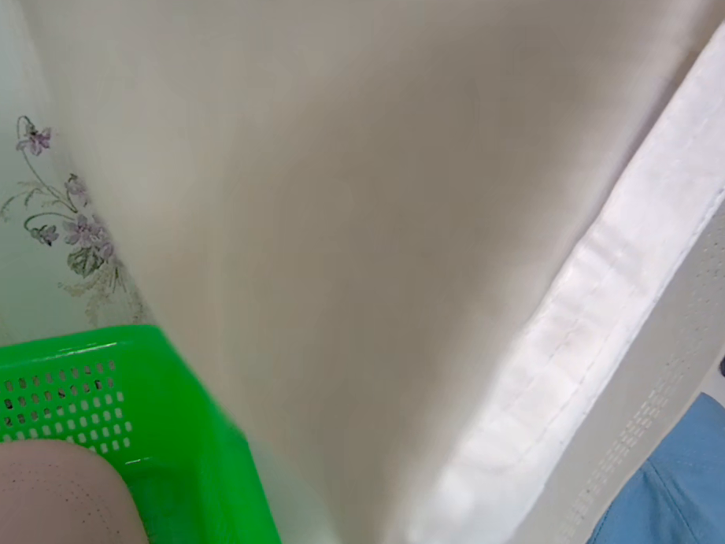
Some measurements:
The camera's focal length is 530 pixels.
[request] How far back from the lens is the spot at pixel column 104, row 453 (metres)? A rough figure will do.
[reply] approximately 0.41 metres
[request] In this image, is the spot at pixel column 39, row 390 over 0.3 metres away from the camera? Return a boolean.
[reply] true
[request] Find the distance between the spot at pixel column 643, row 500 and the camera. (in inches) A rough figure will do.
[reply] approximately 11 inches
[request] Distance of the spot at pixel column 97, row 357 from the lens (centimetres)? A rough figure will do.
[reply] approximately 39 centimetres
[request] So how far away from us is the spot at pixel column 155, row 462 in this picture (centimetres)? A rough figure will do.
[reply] approximately 41 centimetres
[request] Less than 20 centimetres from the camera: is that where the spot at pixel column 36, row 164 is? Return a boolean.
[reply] false
